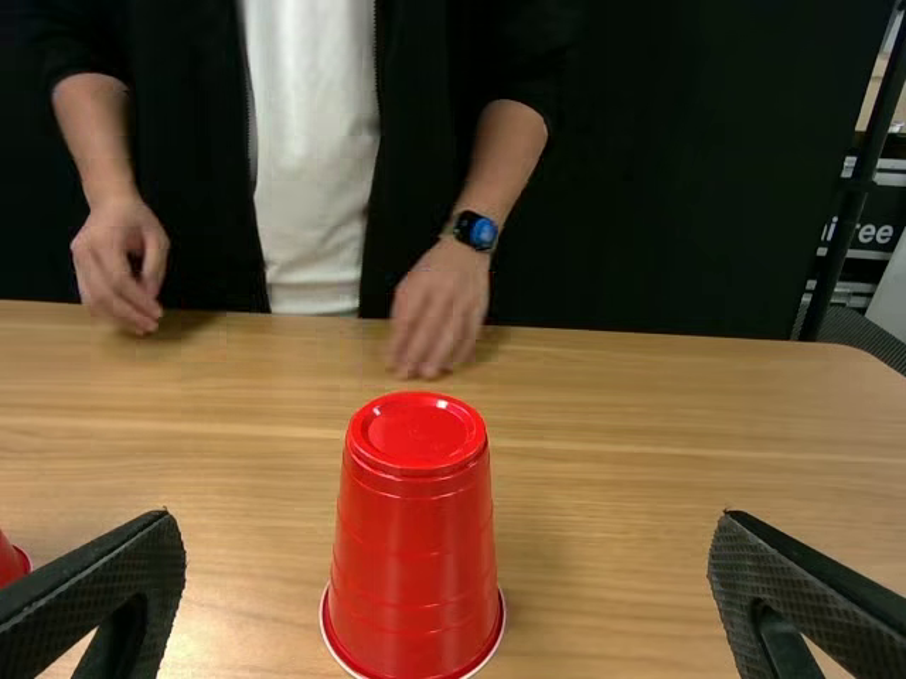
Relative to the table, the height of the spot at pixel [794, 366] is 0 in.
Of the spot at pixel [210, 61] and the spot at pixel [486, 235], the spot at pixel [486, 235] is lower.
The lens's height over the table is 10 in.
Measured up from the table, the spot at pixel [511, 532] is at 0 in.
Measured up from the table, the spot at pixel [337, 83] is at 10 in.
